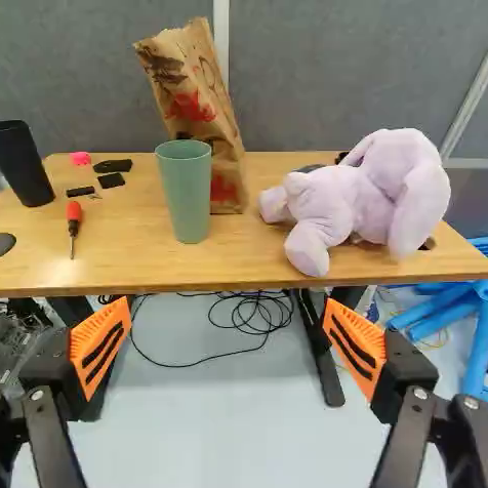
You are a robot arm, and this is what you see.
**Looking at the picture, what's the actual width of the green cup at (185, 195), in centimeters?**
7.7 centimeters

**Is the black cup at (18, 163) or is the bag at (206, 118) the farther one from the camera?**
the black cup

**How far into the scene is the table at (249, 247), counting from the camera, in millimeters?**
453 millimeters

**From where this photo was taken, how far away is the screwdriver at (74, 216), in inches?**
19.5 inches

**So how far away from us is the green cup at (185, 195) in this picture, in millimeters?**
394 millimeters

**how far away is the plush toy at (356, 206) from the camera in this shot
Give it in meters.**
0.408 meters

